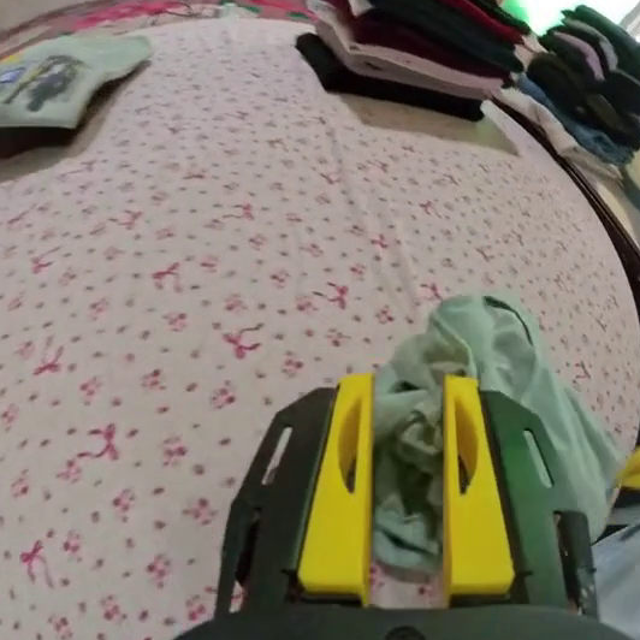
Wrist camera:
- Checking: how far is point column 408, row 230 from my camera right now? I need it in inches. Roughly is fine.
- The camera is 15 in from point column 408, row 230.
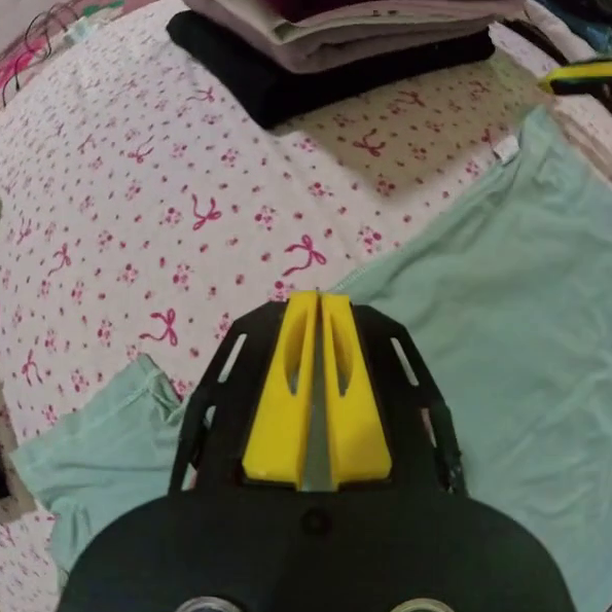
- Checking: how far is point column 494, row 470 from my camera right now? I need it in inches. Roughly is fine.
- The camera is 6 in from point column 494, row 470.
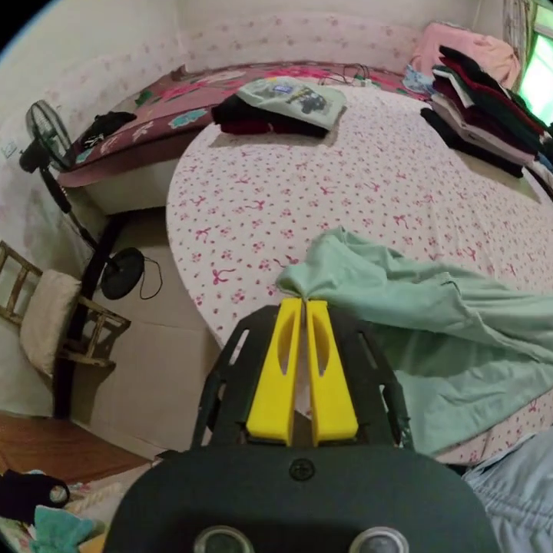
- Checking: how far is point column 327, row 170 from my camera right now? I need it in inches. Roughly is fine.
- The camera is 16 in from point column 327, row 170.
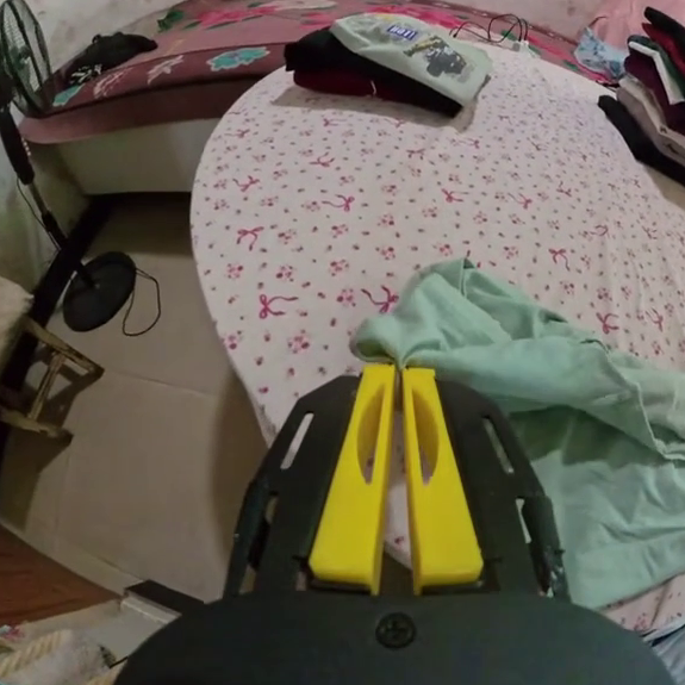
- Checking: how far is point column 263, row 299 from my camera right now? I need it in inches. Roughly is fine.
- The camera is 12 in from point column 263, row 299.
